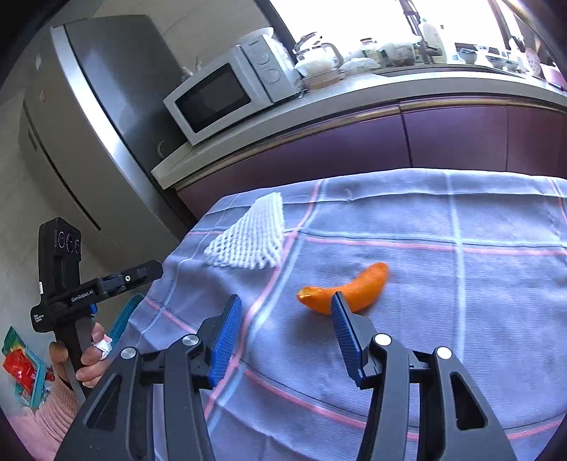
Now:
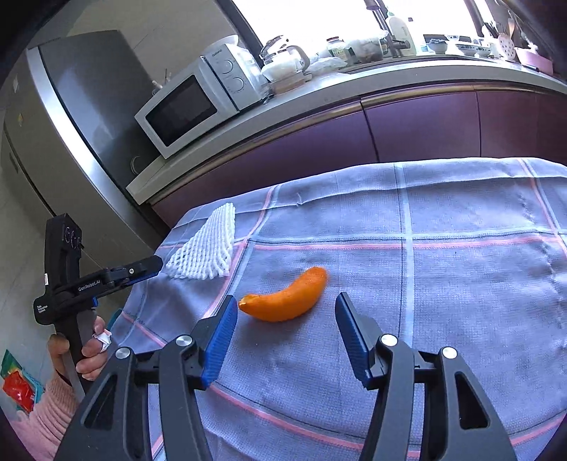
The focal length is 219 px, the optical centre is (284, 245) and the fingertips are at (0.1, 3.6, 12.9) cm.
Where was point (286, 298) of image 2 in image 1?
[353, 292]
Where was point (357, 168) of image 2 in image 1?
[406, 171]
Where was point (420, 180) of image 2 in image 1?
[466, 189]
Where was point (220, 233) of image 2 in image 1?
[269, 222]
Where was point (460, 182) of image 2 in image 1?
[499, 194]
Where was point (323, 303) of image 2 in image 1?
[383, 298]
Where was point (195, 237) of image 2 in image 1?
[237, 224]
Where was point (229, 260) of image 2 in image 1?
[281, 251]
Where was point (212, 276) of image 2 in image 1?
[262, 265]
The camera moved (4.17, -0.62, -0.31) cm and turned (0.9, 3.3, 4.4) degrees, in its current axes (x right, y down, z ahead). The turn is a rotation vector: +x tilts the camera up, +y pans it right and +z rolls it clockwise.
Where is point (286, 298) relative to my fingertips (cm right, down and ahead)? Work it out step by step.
In image 1: (353, 292)
Lens distortion: small
Without the rotation = (353, 292) rotated by (-0.9, -3.3, -4.4) degrees = (343, 290)
Shift in x = 343 - 286 = 57 px
Pixels from centre = 343 - 284 = 59 px
Depth = (focal length * move right - pixels from centre * move ahead) / shift = (219 * 4.17 - 59 * (-0.31)) / 57 = (913.23 - (-18.29)) / 57 = 931.52 / 57 = 16.3 cm
Right of the camera = (x - centre x) * depth / focal length = (286 - 284) * 16.3 / 219 = 0.1 cm
Down from the camera = (y - centre y) * depth / focal length = (298 - 245) * 16.3 / 219 = 3.9 cm
Offset = (right, down, depth) - fingertips = (0.1, 3.9, 16.3) - (0.1, 3.6, 12.9) = (0.0, 0.3, 3.4) cm
Between the fingers? no
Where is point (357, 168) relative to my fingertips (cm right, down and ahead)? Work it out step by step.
In image 1: (406, 171)
Lens distortion: too large to triangulate
Depth by eye ~ 23.4 cm
Right of the camera ~ 8.5 cm
Down from the camera ~ -9.0 cm
Offset = (right, down, depth) - fingertips = (8.5, -9.0, 23.4) - (0.1, 3.6, 12.9) = (8.4, -12.6, 10.5) cm
Between the fingers? no
